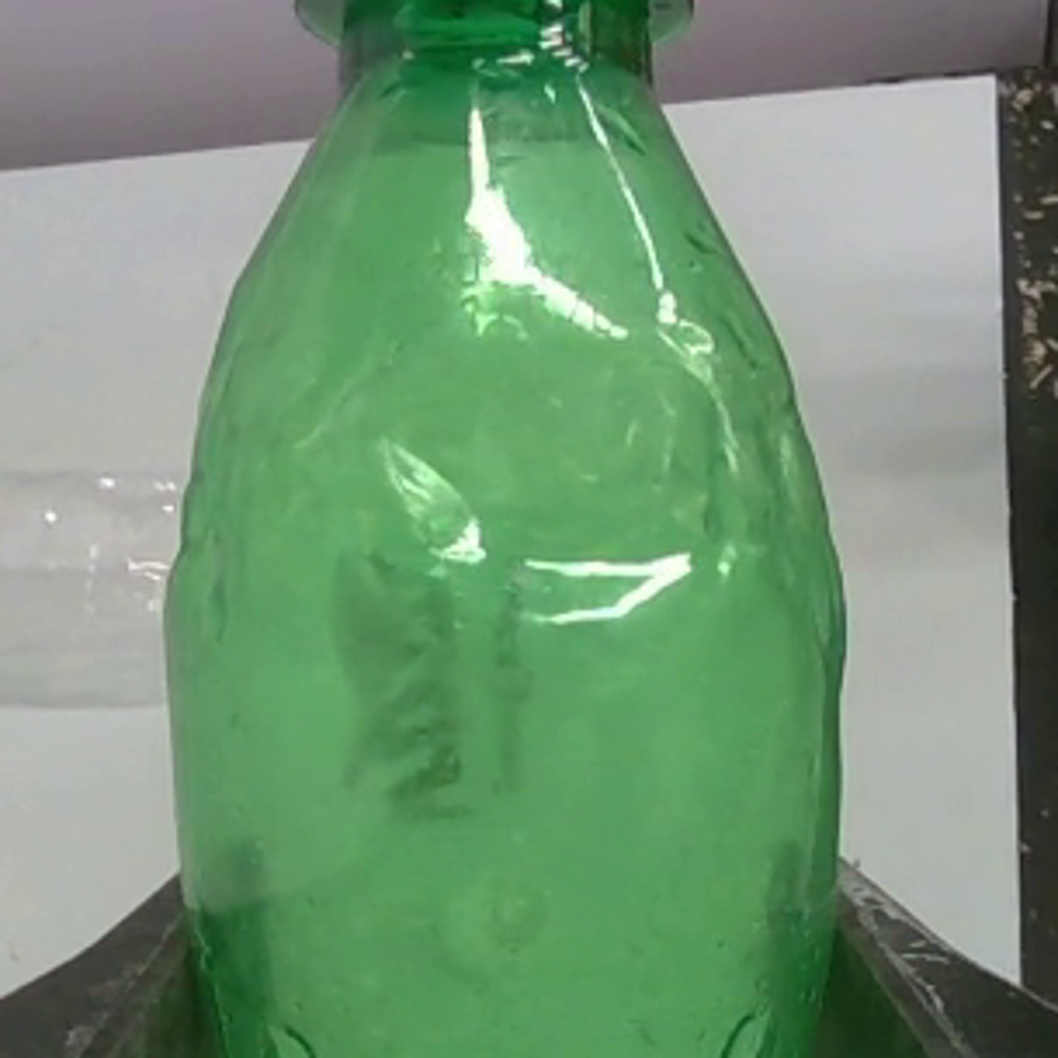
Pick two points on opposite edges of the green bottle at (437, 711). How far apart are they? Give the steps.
Physical span: about 5.3 cm
Opposite edges: (175, 711), (837, 711)
Apparent span = 837 - 175 = 662 px
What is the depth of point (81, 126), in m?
0.80
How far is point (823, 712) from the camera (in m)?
0.11
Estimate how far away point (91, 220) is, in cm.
69.1
